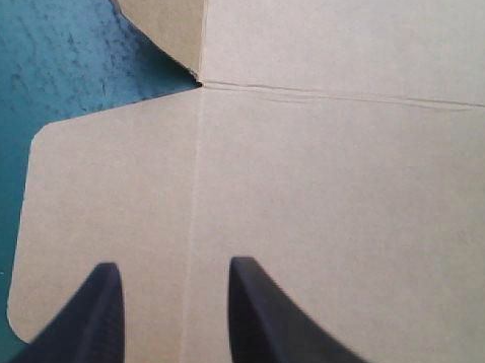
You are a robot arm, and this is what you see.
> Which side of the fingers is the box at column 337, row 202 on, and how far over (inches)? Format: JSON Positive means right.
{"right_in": 4}
